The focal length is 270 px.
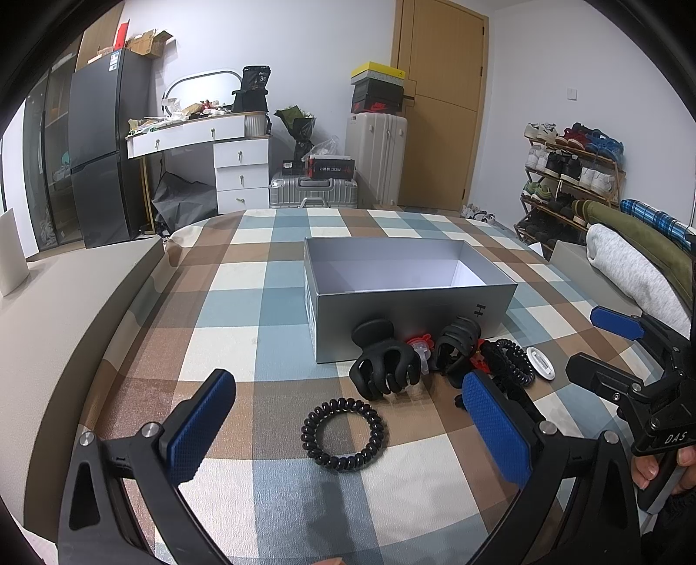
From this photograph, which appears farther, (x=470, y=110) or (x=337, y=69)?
(x=470, y=110)

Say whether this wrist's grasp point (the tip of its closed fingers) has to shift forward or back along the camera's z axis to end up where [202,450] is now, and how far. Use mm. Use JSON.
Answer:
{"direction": "back", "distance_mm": 62}

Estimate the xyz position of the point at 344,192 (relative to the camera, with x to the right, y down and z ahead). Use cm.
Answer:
(-2.1, -55.8, 135.5)

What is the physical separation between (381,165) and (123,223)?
1774 mm

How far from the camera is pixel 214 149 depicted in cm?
124.9

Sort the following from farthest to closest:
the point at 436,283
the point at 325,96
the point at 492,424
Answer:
the point at 325,96
the point at 436,283
the point at 492,424

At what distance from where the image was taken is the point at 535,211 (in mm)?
1428

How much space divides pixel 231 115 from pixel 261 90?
0.798 feet

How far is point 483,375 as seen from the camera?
0.326ft

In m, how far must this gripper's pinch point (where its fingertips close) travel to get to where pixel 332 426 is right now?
0.06

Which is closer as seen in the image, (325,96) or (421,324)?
(421,324)

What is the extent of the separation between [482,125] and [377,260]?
2.45 m

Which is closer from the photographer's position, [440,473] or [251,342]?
[440,473]

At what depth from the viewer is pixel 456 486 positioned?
0.12m

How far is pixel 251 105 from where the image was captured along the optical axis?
3.944 ft

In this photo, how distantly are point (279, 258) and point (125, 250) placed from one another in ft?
0.69

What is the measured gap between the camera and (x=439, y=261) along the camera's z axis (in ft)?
0.96

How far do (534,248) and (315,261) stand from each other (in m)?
0.83

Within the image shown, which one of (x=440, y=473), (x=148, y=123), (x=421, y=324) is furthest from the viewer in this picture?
(x=148, y=123)

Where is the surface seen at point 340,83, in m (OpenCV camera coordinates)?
(-0.054, -1.537, 1.479)

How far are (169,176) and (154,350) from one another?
6.423ft

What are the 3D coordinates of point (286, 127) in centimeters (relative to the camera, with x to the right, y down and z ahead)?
(-43.9, -119.9, 159.3)

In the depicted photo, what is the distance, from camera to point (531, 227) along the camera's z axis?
137.3 cm

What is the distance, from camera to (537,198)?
1.23 metres

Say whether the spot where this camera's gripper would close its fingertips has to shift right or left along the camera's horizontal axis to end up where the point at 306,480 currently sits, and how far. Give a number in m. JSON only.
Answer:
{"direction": "left", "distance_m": 0.024}

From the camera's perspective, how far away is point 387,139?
4.585ft

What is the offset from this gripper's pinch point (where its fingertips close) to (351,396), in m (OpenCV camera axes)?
(0.002, 0.036, 0.052)
